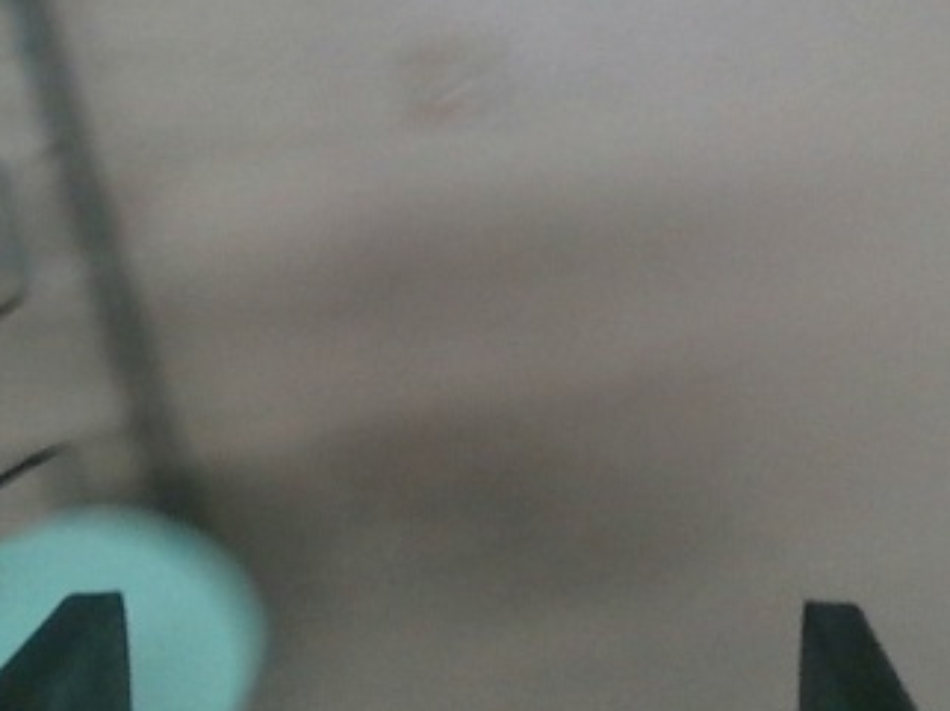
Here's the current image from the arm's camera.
Would you need to add to the holder seen at <92, 199>'s x-coordinate to reach the centre's x?
Answer:
yes
Relative to the mint cup seen at <163, 635>, which way, right or left in the camera view, is the gripper's sideways misalignment?
Answer:
right
Would turning the camera to the right make the mint cup seen at <163, 635> drift toward the edge of the frame?
Answer:
yes
